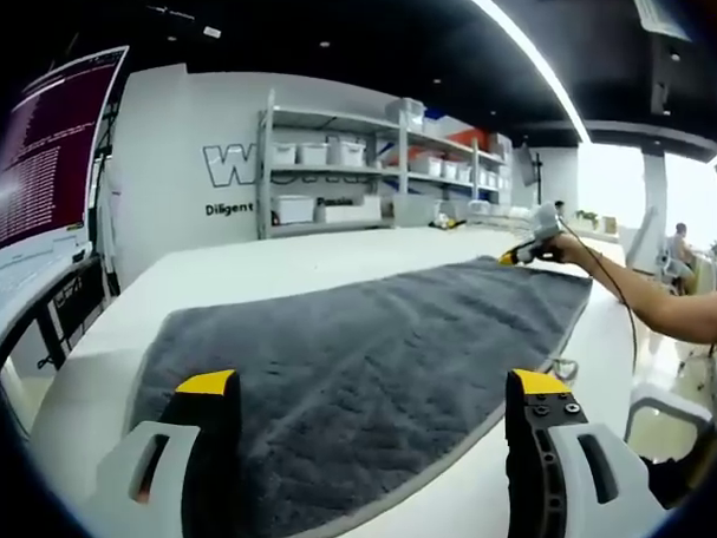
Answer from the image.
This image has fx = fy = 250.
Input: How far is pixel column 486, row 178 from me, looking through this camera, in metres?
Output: Roughly 3.618 m.
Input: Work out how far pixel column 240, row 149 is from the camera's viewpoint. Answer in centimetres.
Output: Roughly 226.8 cm.
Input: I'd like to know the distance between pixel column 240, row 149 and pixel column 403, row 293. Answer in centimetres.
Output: Roughly 266.5 cm.
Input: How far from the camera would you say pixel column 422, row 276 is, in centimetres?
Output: Roughly 47.5 cm.
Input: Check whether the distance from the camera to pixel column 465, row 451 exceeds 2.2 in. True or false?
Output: True.
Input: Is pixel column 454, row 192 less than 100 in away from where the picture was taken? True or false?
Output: False.
